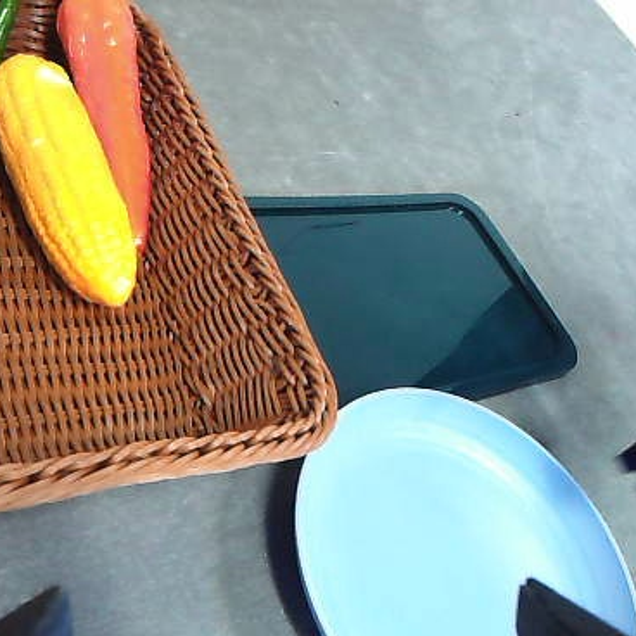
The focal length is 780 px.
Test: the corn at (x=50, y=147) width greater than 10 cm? nope
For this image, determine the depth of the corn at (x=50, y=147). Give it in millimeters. Maybe 358 mm.
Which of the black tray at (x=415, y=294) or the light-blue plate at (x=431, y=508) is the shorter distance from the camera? The light-blue plate is the nearer one.
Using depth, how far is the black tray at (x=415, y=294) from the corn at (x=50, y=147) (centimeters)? My estimate is 25.0 cm.
